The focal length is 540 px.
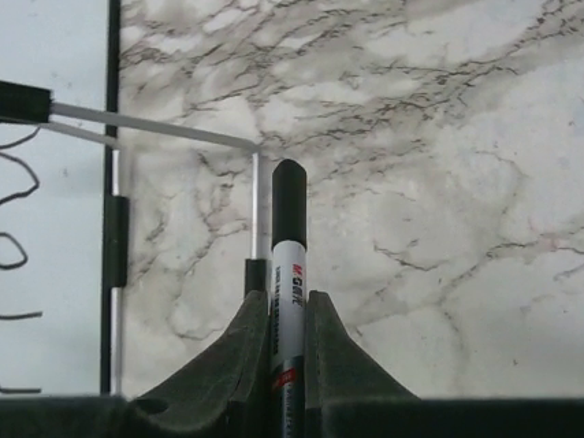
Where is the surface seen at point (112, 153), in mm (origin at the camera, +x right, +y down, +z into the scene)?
(-104, -38, 319)

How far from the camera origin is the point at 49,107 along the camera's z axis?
0.205 meters

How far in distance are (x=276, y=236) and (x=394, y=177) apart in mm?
92

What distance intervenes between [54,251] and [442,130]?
9.71 inches

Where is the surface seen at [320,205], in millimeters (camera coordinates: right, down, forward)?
(14, -6, 257)

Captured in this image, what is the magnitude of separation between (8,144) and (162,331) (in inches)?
6.88

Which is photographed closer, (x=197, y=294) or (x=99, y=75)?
(x=197, y=294)

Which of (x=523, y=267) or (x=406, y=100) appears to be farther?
(x=406, y=100)

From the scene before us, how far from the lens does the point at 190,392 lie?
0.084 metres

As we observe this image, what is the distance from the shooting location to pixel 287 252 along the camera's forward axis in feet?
0.518

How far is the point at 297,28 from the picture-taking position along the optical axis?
26.9cm

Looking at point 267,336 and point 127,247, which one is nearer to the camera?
point 267,336

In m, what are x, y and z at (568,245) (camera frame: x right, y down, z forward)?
(0.109, 0.010, 0.205)

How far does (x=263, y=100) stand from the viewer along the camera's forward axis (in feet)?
0.905

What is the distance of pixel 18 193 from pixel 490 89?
11.73 inches

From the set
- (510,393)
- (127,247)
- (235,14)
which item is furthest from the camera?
(127,247)

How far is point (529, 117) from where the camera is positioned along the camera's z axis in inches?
8.45

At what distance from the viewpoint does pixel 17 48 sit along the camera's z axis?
14.46 inches

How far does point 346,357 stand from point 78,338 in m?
0.268

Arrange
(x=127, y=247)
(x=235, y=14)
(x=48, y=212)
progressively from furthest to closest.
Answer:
(x=48, y=212) > (x=127, y=247) > (x=235, y=14)

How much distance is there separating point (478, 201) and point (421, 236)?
0.028m

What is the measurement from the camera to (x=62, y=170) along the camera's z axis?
340mm

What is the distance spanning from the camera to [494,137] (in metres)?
0.221
